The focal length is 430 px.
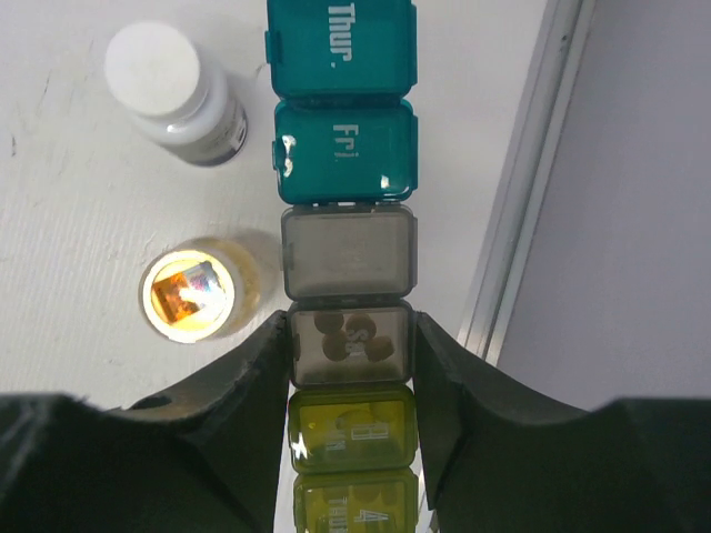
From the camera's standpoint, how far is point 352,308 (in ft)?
0.427

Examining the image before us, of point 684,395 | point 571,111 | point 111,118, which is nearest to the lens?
point 684,395

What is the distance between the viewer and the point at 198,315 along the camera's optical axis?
173 mm

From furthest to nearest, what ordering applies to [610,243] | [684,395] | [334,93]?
[610,243] > [684,395] > [334,93]

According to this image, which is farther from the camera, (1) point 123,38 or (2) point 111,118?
(2) point 111,118

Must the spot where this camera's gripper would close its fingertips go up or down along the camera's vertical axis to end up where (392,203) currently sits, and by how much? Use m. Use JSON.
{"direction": "up", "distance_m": 0.037}

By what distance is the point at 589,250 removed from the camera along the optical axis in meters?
0.242

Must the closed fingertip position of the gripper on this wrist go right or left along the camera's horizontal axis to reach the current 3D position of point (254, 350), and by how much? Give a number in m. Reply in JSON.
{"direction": "left", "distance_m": 0.023}

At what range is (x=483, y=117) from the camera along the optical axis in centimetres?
27.3

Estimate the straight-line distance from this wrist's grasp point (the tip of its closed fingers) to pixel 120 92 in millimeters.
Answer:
134

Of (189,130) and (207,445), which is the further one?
(189,130)

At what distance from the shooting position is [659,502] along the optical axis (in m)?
0.034

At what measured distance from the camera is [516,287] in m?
0.287

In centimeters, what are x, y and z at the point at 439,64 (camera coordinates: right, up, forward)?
(5.1, 12.8, 26.9)

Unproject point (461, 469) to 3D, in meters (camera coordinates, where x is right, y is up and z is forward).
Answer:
(0.019, -0.037, 0.080)

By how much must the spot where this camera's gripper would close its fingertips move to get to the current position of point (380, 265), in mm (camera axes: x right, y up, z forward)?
(8, 19, -21)

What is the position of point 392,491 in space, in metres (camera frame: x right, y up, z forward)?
(0.011, -0.070, 0.136)

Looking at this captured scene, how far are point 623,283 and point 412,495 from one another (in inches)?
5.93

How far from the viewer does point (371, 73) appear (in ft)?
0.382

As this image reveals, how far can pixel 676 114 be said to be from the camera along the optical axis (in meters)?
0.204

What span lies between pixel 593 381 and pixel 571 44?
218 mm

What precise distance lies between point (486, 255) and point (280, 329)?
0.191 meters

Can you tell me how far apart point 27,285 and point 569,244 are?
0.328 metres

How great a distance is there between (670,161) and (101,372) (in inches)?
13.00

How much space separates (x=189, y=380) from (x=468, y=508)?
5.8cm

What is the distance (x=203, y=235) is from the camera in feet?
0.865

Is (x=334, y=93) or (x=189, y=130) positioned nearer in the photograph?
(x=334, y=93)
